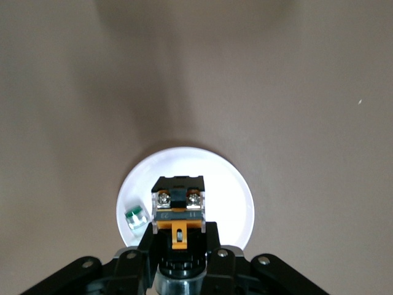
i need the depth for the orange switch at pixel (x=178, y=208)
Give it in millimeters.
119 millimeters

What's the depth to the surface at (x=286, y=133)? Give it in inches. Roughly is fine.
13 inches

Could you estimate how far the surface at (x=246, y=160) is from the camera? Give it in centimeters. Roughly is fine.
32 centimeters

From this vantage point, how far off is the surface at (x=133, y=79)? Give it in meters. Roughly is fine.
0.31 meters

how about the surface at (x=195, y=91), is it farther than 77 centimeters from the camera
nope

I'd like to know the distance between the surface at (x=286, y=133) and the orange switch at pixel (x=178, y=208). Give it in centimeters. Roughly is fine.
24 centimeters

